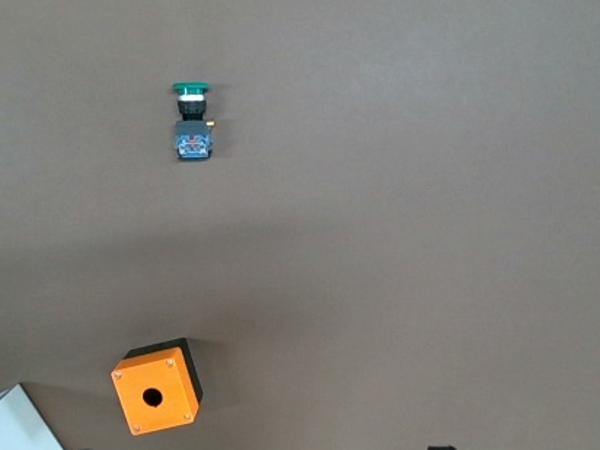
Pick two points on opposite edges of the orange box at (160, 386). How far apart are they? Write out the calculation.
Physical size ≈ 8.8 cm
Endpoints: (118, 397), (197, 378)
Apparent size = √((197 - 118)² + (397 - 378)²) = 81 px
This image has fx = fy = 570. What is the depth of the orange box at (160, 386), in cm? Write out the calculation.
Distance from the camera = focal length · physical size / apparent size = 570 · 8.8 / 81 = 61.9 cm
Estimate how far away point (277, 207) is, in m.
0.627
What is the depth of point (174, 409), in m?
0.613
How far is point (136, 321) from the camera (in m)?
0.658
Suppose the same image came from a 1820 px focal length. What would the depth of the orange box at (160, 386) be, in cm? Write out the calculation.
Distance from the camera = focal length · physical size / apparent size = 1820 · 8.8 / 81 = 197.7 cm
